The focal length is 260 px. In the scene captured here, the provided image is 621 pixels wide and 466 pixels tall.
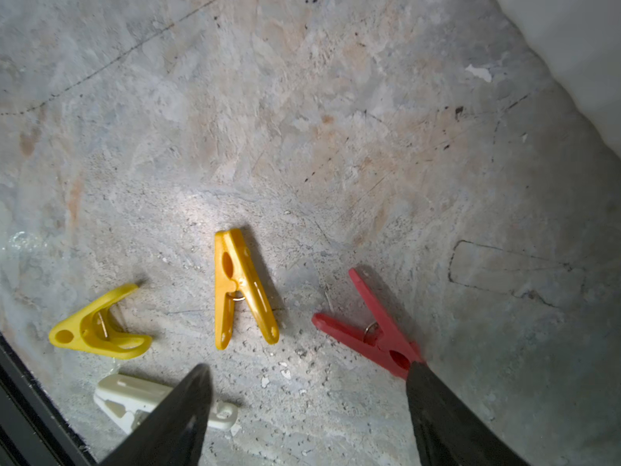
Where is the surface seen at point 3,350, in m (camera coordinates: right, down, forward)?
(-0.189, 0.068, 0.156)

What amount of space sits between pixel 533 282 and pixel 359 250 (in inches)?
3.01

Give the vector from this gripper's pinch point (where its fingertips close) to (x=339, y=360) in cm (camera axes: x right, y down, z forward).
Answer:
(1.6, 1.0, 3.7)

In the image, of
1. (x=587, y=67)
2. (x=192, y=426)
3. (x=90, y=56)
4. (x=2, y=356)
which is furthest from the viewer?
(x=2, y=356)

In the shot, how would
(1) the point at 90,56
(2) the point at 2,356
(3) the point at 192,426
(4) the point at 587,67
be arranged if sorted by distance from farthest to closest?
(2) the point at 2,356, (1) the point at 90,56, (4) the point at 587,67, (3) the point at 192,426

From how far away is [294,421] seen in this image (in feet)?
0.452

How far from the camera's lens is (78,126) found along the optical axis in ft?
0.454

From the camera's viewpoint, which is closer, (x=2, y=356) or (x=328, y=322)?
(x=328, y=322)

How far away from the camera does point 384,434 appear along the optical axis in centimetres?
13.3

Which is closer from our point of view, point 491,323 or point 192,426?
point 192,426

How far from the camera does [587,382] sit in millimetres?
120

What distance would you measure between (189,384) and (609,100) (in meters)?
0.184

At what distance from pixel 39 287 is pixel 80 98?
10.5cm

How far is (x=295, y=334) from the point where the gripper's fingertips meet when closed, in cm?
3.9

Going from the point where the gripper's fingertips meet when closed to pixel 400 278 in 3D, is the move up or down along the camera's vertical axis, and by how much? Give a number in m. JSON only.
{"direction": "up", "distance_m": 0.030}

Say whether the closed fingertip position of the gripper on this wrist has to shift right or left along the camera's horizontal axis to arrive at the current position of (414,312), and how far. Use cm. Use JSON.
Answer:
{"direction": "right", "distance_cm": 5.1}

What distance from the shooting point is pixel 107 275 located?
5.67 inches

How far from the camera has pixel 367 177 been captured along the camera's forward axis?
123 mm

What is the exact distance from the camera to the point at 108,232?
0.142 metres

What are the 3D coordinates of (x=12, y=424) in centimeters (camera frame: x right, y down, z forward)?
(-18.6, 11.1, 15.9)

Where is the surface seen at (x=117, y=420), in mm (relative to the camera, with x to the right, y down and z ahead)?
(-100, 91, 134)

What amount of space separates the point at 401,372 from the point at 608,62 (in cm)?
14.4

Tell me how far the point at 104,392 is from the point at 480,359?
189 mm

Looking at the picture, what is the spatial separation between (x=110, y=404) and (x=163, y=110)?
14.7cm

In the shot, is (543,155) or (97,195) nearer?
(543,155)

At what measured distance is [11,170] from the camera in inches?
5.74

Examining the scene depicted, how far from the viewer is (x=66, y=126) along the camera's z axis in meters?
0.139
